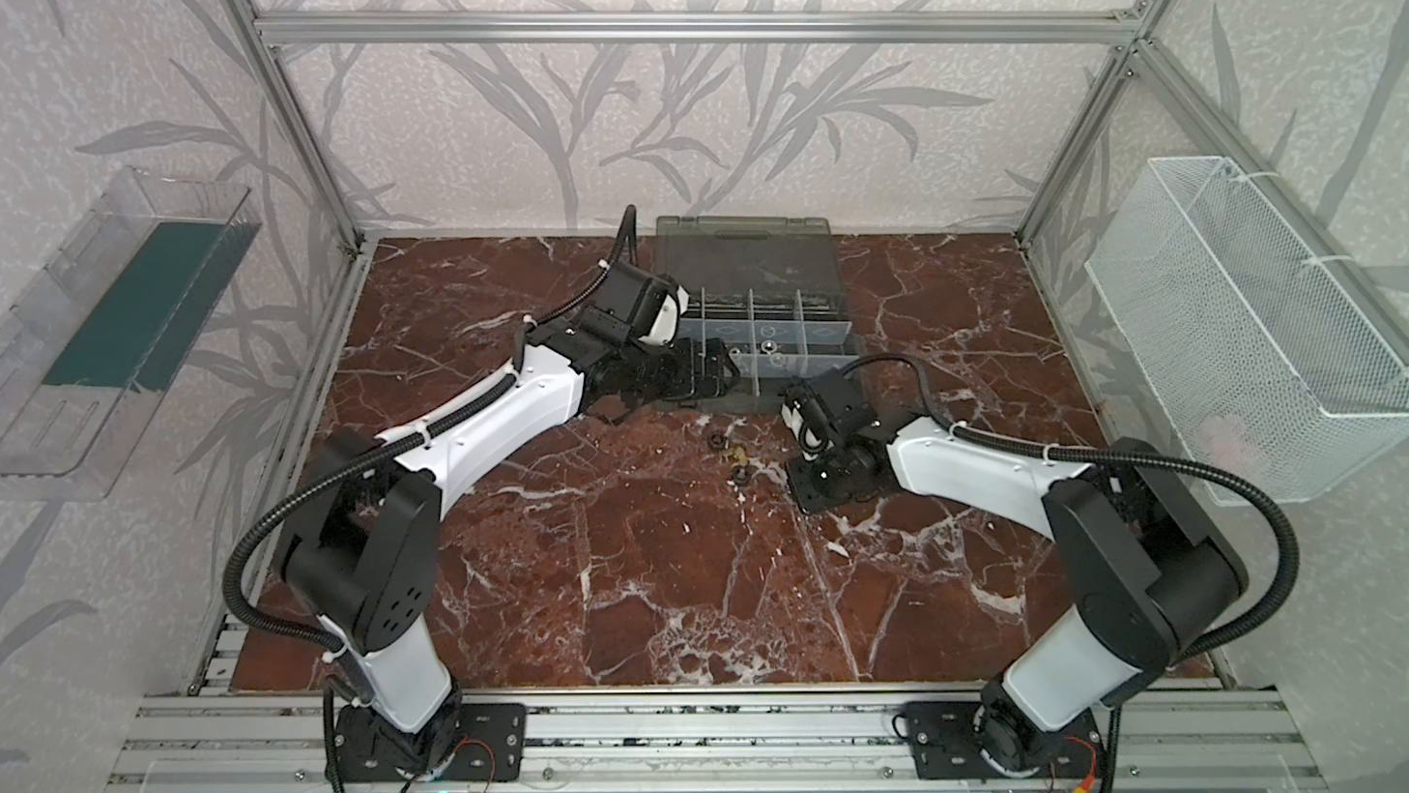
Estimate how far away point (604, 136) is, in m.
1.14
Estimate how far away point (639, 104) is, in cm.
109.2
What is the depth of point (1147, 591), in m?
0.46
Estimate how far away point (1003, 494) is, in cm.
55.5
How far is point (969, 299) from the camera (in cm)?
115.2
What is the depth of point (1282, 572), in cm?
45.7
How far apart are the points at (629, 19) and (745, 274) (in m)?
0.45
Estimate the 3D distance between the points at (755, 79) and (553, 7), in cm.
31.1
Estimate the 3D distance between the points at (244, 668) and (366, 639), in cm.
49.3
